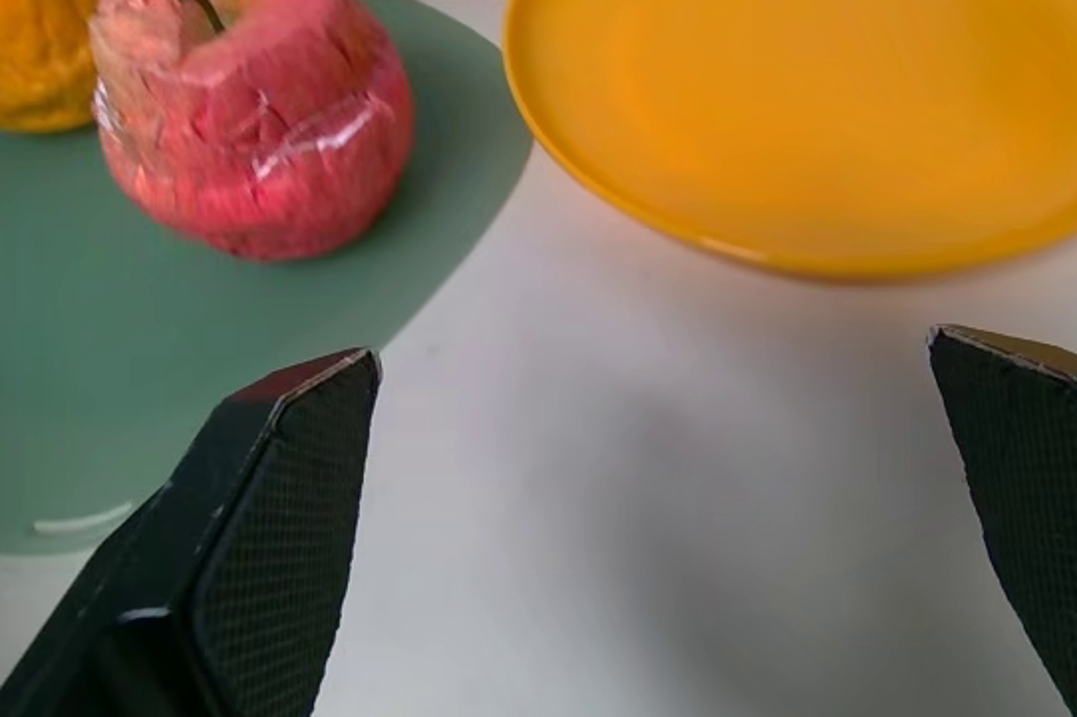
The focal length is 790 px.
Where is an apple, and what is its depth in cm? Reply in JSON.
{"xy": [251, 90], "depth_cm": 16.8}
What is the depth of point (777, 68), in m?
0.244
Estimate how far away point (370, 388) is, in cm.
9.8
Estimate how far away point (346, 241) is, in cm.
20.5
